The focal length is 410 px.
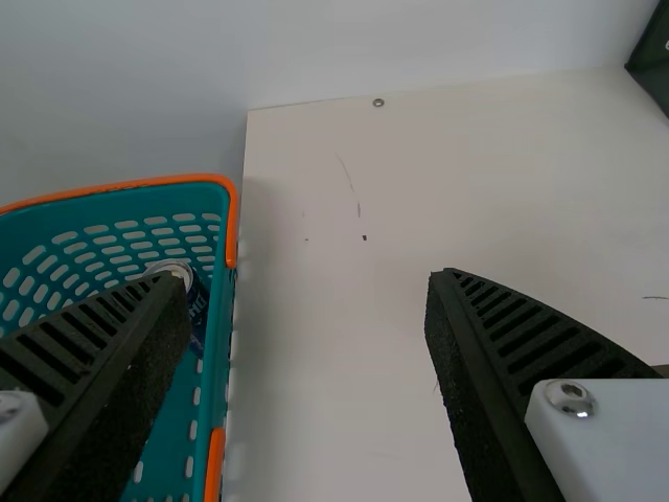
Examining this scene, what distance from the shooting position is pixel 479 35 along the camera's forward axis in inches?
18.49

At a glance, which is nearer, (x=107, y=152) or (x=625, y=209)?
(x=625, y=209)

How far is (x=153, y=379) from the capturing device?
0.095 meters

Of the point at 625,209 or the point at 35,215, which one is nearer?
the point at 625,209

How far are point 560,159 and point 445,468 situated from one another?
33.4 centimetres

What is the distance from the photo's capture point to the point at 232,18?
43.8 centimetres

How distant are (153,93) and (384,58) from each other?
288 millimetres

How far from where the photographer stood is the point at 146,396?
0.092 m

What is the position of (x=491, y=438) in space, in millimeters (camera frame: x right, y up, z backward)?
(27, -34, -70)

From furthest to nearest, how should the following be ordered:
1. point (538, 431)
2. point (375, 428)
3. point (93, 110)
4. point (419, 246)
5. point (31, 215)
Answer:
point (93, 110), point (31, 215), point (419, 246), point (375, 428), point (538, 431)

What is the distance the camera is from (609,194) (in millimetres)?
406

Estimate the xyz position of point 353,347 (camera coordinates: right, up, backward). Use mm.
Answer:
(16, -87, -345)

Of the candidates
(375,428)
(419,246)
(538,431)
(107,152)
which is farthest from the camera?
(107,152)

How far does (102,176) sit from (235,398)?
448mm

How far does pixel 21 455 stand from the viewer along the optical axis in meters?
0.061

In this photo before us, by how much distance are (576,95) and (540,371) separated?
523mm

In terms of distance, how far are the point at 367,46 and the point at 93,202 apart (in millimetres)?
351

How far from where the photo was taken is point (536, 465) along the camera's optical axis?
6.3 centimetres

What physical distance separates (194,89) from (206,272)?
22.9 centimetres

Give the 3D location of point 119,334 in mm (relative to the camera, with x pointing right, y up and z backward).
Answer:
(-48, -20, -90)

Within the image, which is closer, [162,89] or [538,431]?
[538,431]

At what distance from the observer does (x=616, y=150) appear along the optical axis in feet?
1.432

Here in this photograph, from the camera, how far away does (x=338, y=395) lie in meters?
0.324
